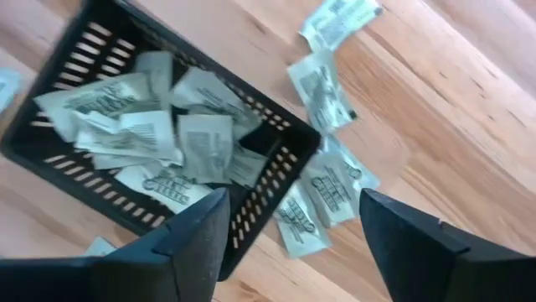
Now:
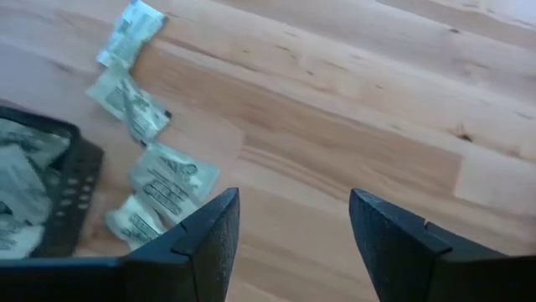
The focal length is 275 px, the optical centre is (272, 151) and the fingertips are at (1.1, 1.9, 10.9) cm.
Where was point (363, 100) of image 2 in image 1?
[528, 160]
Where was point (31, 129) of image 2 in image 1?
[244, 105]
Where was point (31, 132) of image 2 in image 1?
[243, 108]
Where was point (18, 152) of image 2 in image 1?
[226, 123]
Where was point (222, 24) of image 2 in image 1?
[431, 37]
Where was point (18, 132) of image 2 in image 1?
[234, 105]
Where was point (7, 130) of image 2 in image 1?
[228, 102]
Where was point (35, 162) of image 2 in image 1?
[235, 136]
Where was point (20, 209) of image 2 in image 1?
[198, 170]
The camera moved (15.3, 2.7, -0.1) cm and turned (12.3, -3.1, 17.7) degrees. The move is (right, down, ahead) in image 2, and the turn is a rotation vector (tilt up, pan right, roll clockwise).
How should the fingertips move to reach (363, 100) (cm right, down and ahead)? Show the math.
Same point in image 1: (528, 160)
Lens distortion: small
Corrected for the turn = (528, 160) rotated by (-12.3, 3.1, -17.7) degrees = (556, 135)
Parallax in x = 556 - 363 = 193 px
Pixels from centre = 556 - 272 = 284 px
Depth = (focal length * move right - pixels from centre * move ahead) / parallax = (275 * 15.3 - 284 * (-0.1)) / 193 = (4207.5 - (-28.4)) / 193 = 4235.9 / 193 = 21.9 cm
Right of the camera = (x - centre x) * depth / focal length = (363 - 272) * 21.9 / 275 = 7.2 cm
Down from the camera = (y - centre y) * depth / focal length = (100 - 151) * 21.9 / 275 = -4.1 cm
From the fingertips = (right, down, depth) - fingertips = (7.2, -4.1, 21.9) - (1.1, 1.9, 10.9) = (6.1, -6.0, 11.0) cm
Is that point where the fingertips would close? no
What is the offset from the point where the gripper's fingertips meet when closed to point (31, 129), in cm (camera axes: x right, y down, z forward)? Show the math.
Same point in image 1: (244, 105)
Lens distortion: small
Corrected for the turn = (244, 105) rotated by (-12.3, 3.1, -17.7) degrees = (256, 172)
Parallax in x = 256 - 31 = 225 px
Pixels from centre = 256 - 272 = -16 px
Depth = (focal length * move right - pixels from centre * move ahead) / parallax = (275 * 15.3 - (-16) * (-0.1)) / 225 = (4207.5 - 1.6) / 225 = 4205.9 / 225 = 18.7 cm
Right of the camera ≈ -16.6 cm
Down from the camera ≈ -1.5 cm
From the fingertips = (right, down, depth) - fingertips = (-16.6, -1.5, 18.7) - (1.1, 1.9, 10.9) = (-17.7, -3.4, 7.8) cm
Is that point where the fingertips would close? no
